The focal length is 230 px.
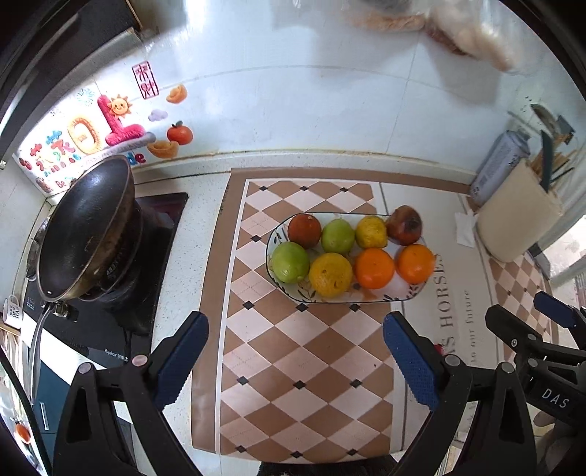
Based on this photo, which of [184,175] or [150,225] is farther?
[184,175]

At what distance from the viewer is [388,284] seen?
1.118 ft

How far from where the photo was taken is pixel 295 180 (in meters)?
0.460

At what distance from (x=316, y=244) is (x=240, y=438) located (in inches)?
13.23

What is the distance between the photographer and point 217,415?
257mm

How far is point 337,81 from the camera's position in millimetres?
298

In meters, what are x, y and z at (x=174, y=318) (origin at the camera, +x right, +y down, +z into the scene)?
(-0.205, 0.119, 0.330)

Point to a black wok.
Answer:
(85, 227)

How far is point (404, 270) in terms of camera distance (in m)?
0.316

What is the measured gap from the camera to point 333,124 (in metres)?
0.383

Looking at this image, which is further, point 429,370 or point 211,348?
point 211,348

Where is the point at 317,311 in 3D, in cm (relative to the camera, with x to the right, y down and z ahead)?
(3.5, 9.7, 33.5)

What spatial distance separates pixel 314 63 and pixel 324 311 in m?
0.400

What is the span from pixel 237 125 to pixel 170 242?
267mm

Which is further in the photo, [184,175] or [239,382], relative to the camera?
[184,175]

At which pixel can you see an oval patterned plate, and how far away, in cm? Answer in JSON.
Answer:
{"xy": [399, 293], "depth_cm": 32.4}

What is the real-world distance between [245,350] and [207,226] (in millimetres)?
241

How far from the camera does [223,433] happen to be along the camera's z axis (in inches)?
9.54

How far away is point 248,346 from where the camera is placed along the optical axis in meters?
0.311
